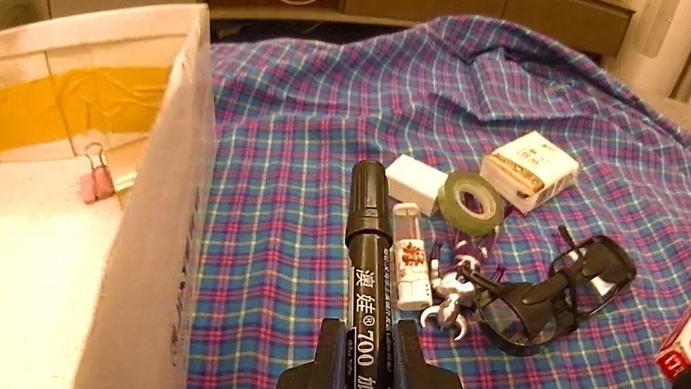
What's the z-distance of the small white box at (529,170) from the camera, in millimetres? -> 314 mm
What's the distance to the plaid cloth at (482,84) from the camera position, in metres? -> 0.425 m
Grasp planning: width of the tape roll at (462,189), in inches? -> 1.8 in
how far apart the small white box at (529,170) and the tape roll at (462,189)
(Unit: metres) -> 0.066 m
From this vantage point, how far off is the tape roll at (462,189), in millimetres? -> 291 mm
